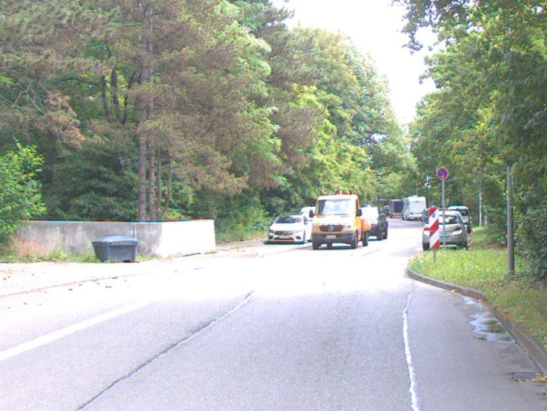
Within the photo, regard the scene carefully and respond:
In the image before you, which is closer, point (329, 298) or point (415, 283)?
point (329, 298)

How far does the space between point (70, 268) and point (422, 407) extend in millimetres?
19073

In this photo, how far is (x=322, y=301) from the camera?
57.9 feet

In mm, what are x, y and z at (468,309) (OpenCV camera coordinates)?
(3062, 1559, 15906)

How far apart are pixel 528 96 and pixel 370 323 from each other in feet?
12.7

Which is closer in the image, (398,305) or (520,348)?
(520,348)

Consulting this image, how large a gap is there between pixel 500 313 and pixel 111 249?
15.8m

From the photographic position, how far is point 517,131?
1420cm

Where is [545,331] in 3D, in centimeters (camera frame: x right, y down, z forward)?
(306, 135, 1133)

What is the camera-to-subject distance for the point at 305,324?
14123mm

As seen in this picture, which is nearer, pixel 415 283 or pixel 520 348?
pixel 520 348

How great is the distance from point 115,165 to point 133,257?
14.3 metres

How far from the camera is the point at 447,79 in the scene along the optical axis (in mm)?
35140

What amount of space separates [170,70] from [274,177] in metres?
14.2

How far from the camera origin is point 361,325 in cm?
1396

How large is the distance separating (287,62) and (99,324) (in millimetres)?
39473

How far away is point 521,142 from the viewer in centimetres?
1441

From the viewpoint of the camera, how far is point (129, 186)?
136 ft

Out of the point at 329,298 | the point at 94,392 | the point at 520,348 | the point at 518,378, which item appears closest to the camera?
the point at 94,392

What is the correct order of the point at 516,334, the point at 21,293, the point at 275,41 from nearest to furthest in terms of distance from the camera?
the point at 516,334, the point at 21,293, the point at 275,41

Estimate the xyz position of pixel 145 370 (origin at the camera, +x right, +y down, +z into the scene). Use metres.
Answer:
(-1.25, 1.54, 10.23)

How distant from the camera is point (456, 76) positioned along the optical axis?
35171 millimetres

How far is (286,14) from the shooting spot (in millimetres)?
49770
